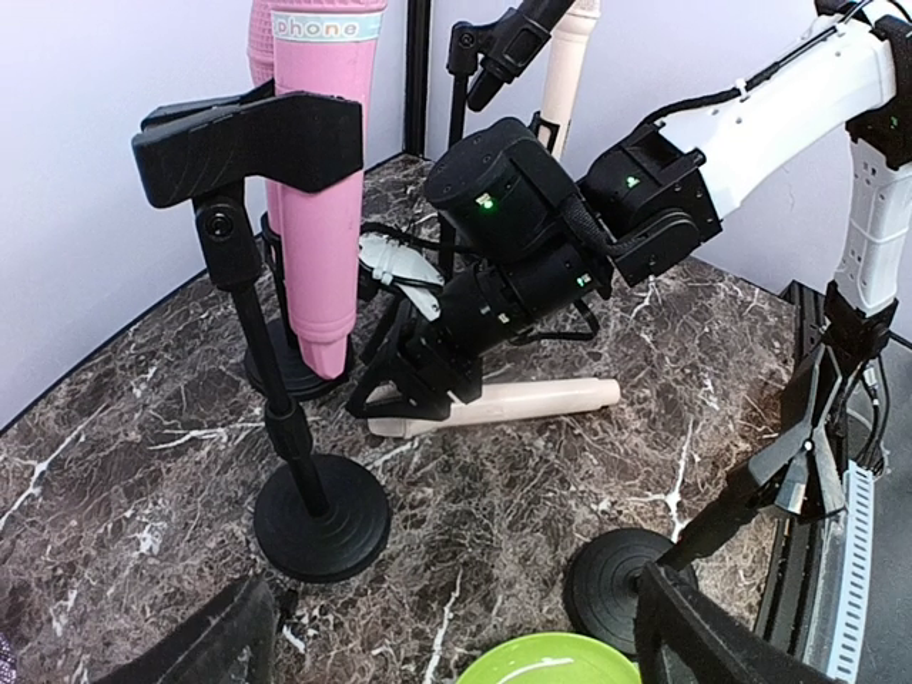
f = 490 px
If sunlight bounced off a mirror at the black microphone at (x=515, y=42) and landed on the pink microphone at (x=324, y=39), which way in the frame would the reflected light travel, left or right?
Left
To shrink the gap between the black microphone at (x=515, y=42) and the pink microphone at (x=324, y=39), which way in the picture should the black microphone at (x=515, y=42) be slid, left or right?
Left
